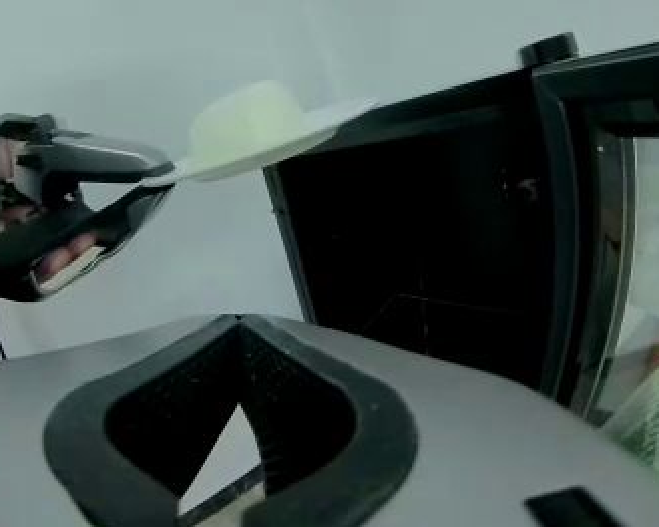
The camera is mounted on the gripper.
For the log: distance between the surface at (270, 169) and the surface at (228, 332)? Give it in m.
about 0.349 metres
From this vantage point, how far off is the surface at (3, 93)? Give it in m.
about 0.305 metres
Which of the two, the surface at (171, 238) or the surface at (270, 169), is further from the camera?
the surface at (171, 238)
